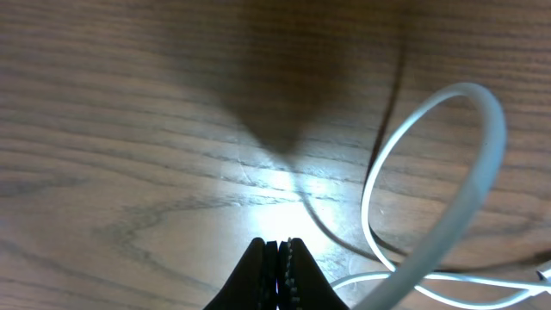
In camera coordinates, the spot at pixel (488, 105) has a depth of 4.2 inches.
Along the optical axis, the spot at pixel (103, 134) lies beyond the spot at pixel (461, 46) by 1.0 inches.
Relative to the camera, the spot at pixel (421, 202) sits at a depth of 5.0 inches.
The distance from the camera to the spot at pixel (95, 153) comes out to 5.1 inches.
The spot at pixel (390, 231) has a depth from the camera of 5.2 inches.
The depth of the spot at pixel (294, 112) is 4.5 inches.
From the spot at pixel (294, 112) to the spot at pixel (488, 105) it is 2.9 inches.
